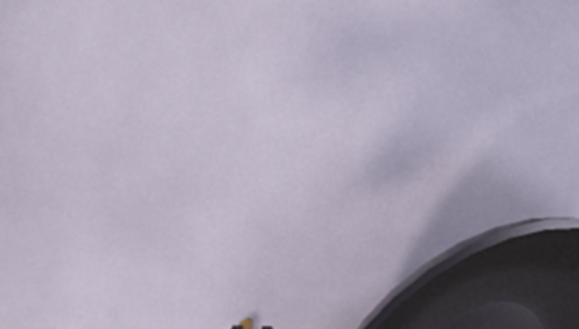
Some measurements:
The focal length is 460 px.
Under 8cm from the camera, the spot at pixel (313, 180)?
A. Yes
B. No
B.
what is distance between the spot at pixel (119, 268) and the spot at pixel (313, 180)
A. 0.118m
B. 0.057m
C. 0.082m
C.
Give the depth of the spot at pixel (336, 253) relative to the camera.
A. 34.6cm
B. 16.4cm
B.
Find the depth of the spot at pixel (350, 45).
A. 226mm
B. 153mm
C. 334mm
B.
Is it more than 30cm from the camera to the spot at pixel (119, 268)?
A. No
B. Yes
A.
